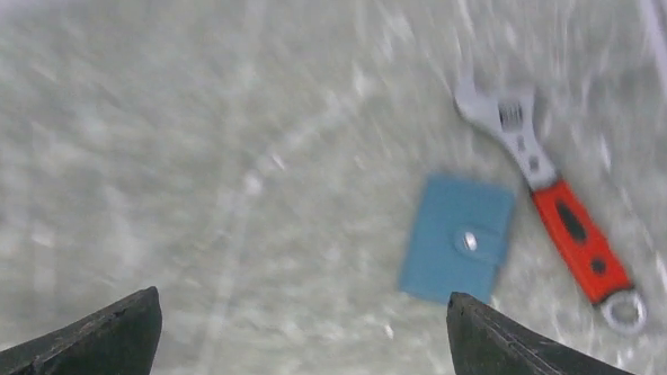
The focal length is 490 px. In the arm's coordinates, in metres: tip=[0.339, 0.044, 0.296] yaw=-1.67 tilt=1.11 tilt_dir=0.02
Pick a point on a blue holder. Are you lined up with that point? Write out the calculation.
Blue holder: at (455, 257)
Going straight down, the gripper lands at: (391, 332)
Error right in the image ~ 0.057 m
Error up in the image ~ 0.063 m
Image right, in the arm's axes = (cos(yaw), sin(yaw)) = (cos(-1.67), sin(-1.67)) = (-0.099, -0.995)
Image up, in the arm's axes = (-sin(yaw), cos(yaw)) = (0.995, -0.099)
Move = error right * image right + error up * image up = 0.057 * (-0.099, -0.995) + 0.063 * (0.995, -0.099) = (0.057, -0.063) m
New position = tip + move = (0.339, 0.044) + (0.057, -0.063) = (0.396, -0.019) m
Length of the move = sqrt(0.057**2 + (-0.063)**2) = 0.085 m
Lined up (within 0.02 m)? 0.085 >= 0.02, so no
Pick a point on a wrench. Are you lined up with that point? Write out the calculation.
Wrench: at (498, 112)
Going straight down, the gripper lands at: (391, 332)
Error right in the image ~ 0.102 m
Error up in the image ~ 0.189 m
Image right, in the arm's axes = (cos(yaw), sin(yaw)) = (cos(-1.67), sin(-1.67)) = (-0.099, -0.995)
Image up, in the arm's axes = (-sin(yaw), cos(yaw)) = (0.995, -0.099)
Move = error right * image right + error up * image up = 0.102 * (-0.099, -0.995) + 0.189 * (0.995, -0.099) = (0.178, -0.120) m
New position = tip + move = (0.339, 0.044) + (0.178, -0.120) = (0.517, -0.076) m
Length of the move = sqrt(0.178**2 + (-0.120)**2) = 0.215 m
Lined up (within 0.02 m)? 0.215 >= 0.02, so no
